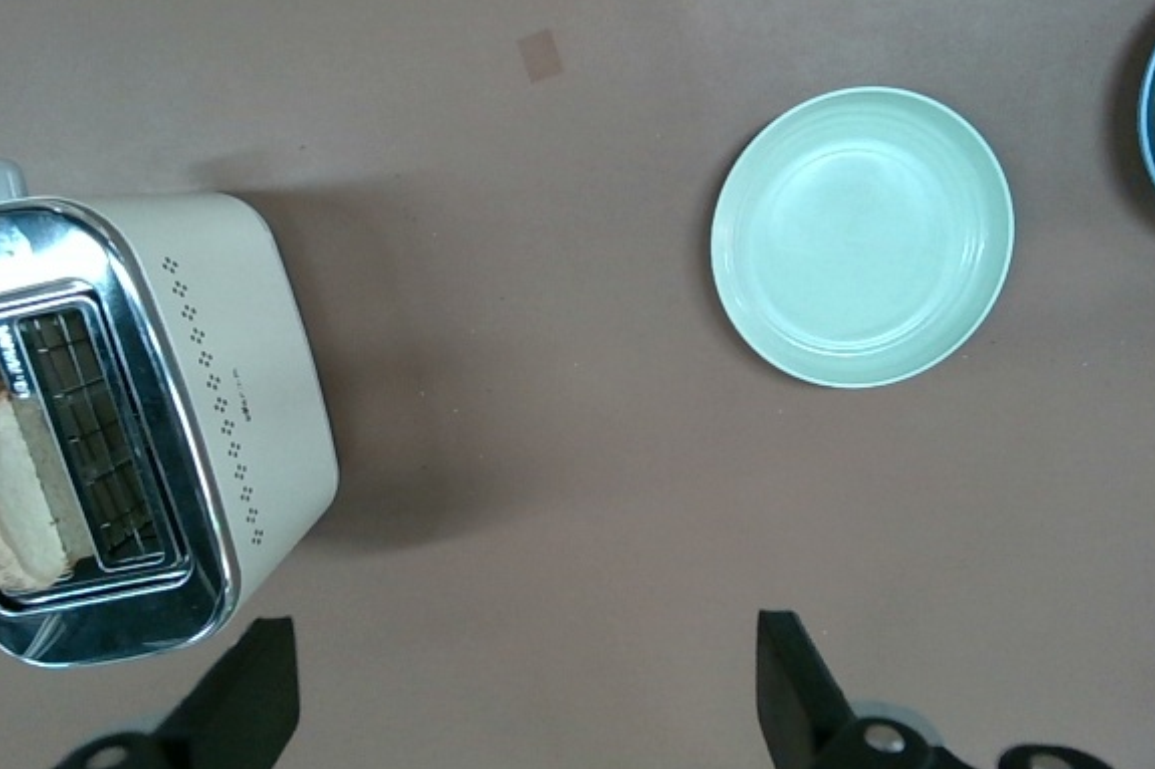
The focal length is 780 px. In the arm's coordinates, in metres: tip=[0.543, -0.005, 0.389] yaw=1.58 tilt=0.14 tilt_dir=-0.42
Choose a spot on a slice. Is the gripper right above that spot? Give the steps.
Slice: at (9, 500)
Where the gripper would land: (598, 307)
Error right in the picture ~ -0.281 m
Error up in the picture ~ -0.057 m
Picture right, in the arm's axes = (cos(yaw), sin(yaw)) = (cos(1.58), sin(1.58)) = (-0.009, 1.000)
Picture up, in the arm's axes = (-sin(yaw), cos(yaw)) = (-1.000, -0.009)
Move = error right * picture right + error up * picture up = -0.281 * (-0.009, 1.000) + (-0.057) * (-1.000, -0.009) = (0.060, -0.280) m
New position = tip + move = (0.543, -0.005) + (0.060, -0.280) = (0.603, -0.285) m
Length of the move = sqrt(0.060**2 + (-0.280)**2) = 0.286 m
Lined up (within 0.02 m)? 0.286 >= 0.02, so no
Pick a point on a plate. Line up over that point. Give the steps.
Plate: at (862, 219)
Where the gripper would land: (598, 307)
Error right in the picture ~ 0.181 m
Error up in the picture ~ 0.060 m
Picture right, in the arm's axes = (cos(yaw), sin(yaw)) = (cos(1.58), sin(1.58)) = (-0.009, 1.000)
Picture up, in the arm's axes = (-sin(yaw), cos(yaw)) = (-1.000, -0.009)
Move = error right * picture right + error up * picture up = 0.181 * (-0.009, 1.000) + 0.060 * (-1.000, -0.009) = (-0.062, 0.180) m
New position = tip + move = (0.543, -0.005) + (-0.062, 0.180) = (0.481, 0.175) m
Length of the move = sqrt((-0.062)**2 + 0.180**2) = 0.190 m
Lined up to begin with (within 0.02 m)? 0.190 >= 0.02, so no
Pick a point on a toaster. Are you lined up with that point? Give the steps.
Toaster: at (139, 314)
Where the gripper would land: (598, 307)
Error right in the picture ~ -0.220 m
Error up in the picture ~ 0.030 m
Picture right, in the arm's axes = (cos(yaw), sin(yaw)) = (cos(1.58), sin(1.58)) = (-0.009, 1.000)
Picture up, in the arm's axes = (-sin(yaw), cos(yaw)) = (-1.000, -0.009)
Move = error right * picture right + error up * picture up = -0.220 * (-0.009, 1.000) + 0.030 * (-1.000, -0.009) = (-0.028, -0.220) m
New position = tip + move = (0.543, -0.005) + (-0.028, -0.220) = (0.515, -0.225) m
Length of the move = sqrt((-0.028)**2 + (-0.220)**2) = 0.222 m
Lined up (within 0.02 m)? 0.222 >= 0.02, so no
